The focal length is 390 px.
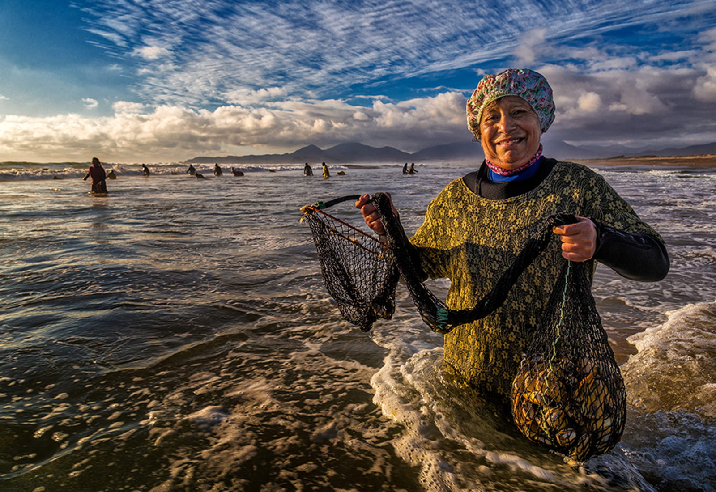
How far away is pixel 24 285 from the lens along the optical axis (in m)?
5.70

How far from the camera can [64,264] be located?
6863 millimetres

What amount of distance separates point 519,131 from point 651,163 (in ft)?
315

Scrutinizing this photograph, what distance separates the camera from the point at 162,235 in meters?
9.74

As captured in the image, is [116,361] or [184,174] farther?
[184,174]

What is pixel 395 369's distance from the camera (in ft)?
11.9

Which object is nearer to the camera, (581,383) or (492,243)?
(581,383)

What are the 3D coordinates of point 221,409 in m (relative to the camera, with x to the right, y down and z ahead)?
(-1.03, 1.23, 2.97)

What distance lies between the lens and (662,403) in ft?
9.97

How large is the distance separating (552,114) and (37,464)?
3.74 m

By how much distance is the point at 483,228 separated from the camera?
2461 mm

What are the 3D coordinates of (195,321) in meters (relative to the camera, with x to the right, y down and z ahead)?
(-1.90, 0.88, 4.60)

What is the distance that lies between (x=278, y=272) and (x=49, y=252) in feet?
15.7

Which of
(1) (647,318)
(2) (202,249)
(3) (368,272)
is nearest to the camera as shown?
(3) (368,272)

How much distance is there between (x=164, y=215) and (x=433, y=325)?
13.2 m

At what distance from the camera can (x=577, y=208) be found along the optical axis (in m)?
2.19

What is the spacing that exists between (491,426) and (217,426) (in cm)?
188

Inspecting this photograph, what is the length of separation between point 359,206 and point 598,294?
15.5ft

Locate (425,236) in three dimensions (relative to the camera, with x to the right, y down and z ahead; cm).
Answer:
(49, -7, 289)

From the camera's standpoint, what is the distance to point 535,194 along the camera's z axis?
229cm

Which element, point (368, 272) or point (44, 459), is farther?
point (368, 272)

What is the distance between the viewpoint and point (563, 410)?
1.91m

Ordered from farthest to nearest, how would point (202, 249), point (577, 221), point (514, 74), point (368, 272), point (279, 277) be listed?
point (202, 249), point (279, 277), point (368, 272), point (514, 74), point (577, 221)
